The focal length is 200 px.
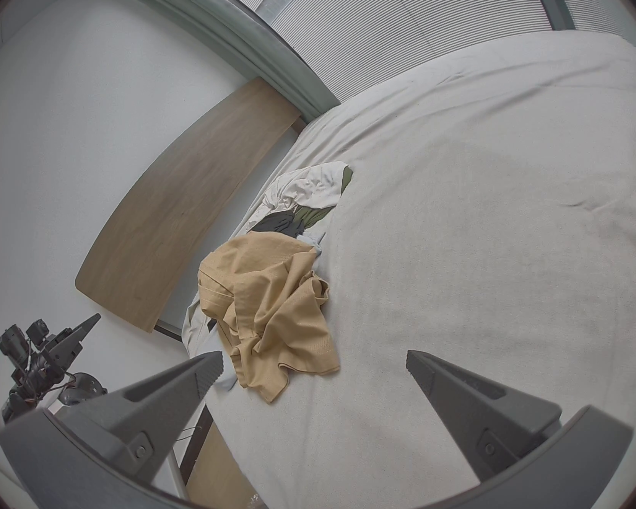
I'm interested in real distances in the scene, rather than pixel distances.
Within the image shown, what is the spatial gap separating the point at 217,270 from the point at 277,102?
48.12 inches

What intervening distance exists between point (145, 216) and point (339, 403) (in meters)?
0.923

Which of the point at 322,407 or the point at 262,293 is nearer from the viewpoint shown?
the point at 322,407

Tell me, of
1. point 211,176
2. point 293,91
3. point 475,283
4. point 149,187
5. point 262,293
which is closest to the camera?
point 475,283

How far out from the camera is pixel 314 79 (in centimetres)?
91.8

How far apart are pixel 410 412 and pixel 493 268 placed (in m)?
0.159

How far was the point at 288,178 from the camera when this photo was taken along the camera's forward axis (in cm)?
53.6

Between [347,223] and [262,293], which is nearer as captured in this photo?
[262,293]

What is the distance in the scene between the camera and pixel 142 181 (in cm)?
62.9

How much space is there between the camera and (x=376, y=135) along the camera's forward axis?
46.4 centimetres

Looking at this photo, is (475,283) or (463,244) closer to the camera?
(475,283)

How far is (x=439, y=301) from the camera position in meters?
0.184

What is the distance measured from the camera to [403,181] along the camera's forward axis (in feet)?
1.021

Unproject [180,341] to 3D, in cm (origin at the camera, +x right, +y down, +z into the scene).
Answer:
(-59.3, 37.7, 70.8)

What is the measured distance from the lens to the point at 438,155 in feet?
0.927

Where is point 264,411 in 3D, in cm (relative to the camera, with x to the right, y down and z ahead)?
(-7.7, 23.1, 23.9)

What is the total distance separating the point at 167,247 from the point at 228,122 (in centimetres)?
70.4

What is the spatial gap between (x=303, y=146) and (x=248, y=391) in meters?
0.981

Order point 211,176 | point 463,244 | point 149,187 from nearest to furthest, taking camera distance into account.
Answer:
point 463,244
point 149,187
point 211,176

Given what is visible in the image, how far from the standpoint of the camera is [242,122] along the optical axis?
915 mm

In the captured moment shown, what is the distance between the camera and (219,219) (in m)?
0.884

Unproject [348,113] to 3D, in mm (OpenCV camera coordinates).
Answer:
(137, -608, 746)
